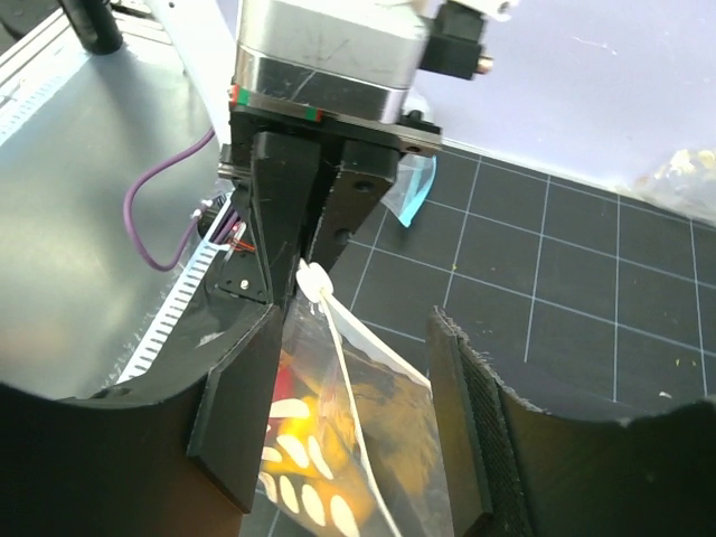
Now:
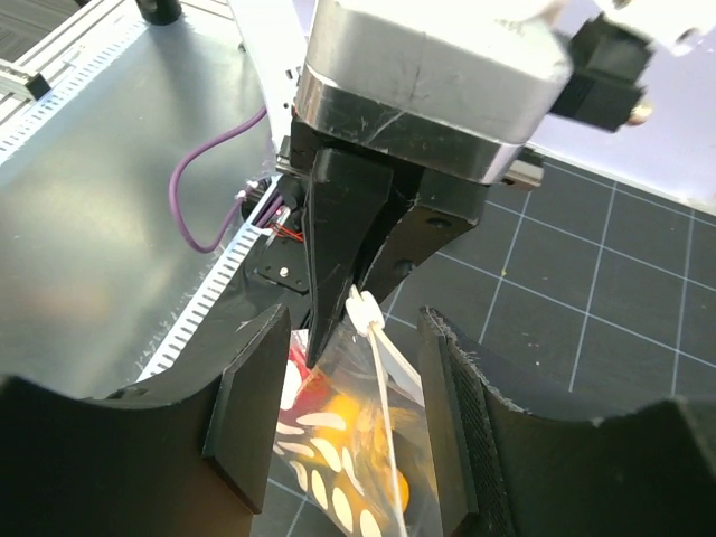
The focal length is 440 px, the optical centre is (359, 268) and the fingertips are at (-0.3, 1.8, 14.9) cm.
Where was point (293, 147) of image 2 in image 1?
[233, 141]
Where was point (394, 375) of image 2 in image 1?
[351, 339]
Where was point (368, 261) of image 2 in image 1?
[311, 234]
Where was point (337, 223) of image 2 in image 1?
[279, 200]
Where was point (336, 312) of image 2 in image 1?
[289, 289]
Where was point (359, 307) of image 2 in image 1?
[308, 276]
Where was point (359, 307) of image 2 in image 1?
[308, 276]
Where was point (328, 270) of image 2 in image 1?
[277, 248]
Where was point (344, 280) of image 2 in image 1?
[292, 256]
